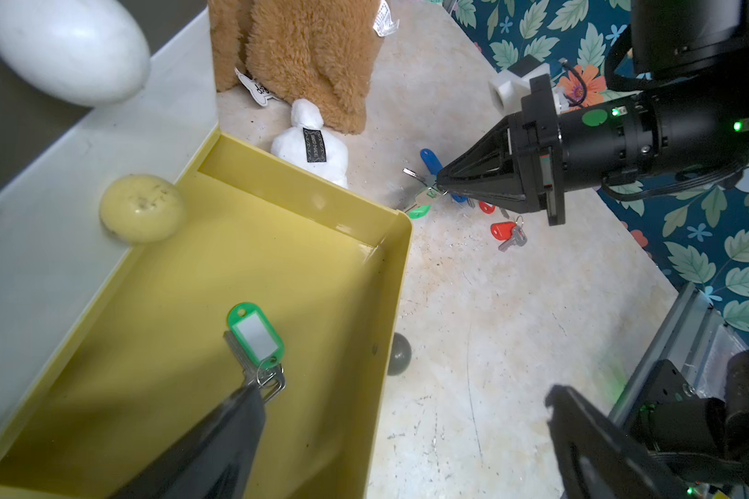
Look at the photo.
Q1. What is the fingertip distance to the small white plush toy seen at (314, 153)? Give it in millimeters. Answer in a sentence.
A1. The gap between the jaw tips and the small white plush toy seen at (314, 153) is about 229 mm.

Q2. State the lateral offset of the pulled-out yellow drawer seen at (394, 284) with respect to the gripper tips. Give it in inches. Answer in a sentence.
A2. Lining my fingers up with the pulled-out yellow drawer seen at (394, 284) takes a sideways move of 0.5 in left.

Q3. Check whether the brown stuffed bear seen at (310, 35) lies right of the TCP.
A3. No

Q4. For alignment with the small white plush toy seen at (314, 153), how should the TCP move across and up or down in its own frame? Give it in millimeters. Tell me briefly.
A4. Move the gripper 87 mm left and 21 mm up.

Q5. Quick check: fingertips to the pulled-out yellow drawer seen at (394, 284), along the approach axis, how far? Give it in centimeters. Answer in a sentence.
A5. Only counting the approach direction, the pulled-out yellow drawer seen at (394, 284) is forward of the fingertip plane by 13.1 cm.

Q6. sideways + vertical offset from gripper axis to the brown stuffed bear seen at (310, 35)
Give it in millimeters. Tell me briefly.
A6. Shift 92 mm left and 111 mm up.

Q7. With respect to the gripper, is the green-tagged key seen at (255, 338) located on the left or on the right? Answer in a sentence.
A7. Relative to the end effector, the green-tagged key seen at (255, 338) falls on the left.

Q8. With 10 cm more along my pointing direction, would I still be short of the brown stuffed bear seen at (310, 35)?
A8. Yes

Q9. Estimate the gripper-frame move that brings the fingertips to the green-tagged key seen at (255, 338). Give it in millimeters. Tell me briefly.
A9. You'd move 107 mm left, 71 mm down and 95 mm forward.

